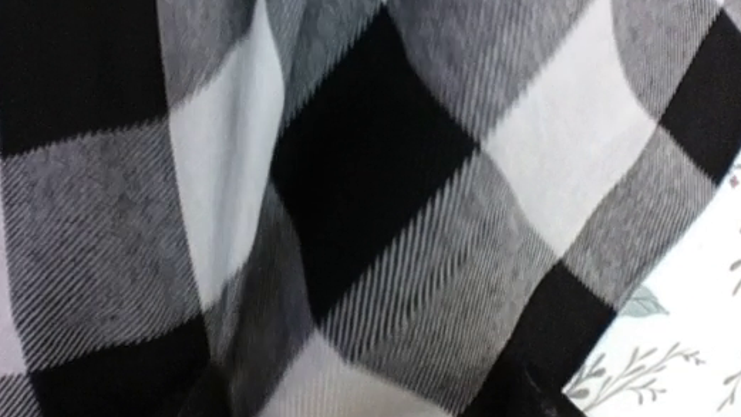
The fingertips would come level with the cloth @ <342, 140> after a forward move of 0.02 metres.
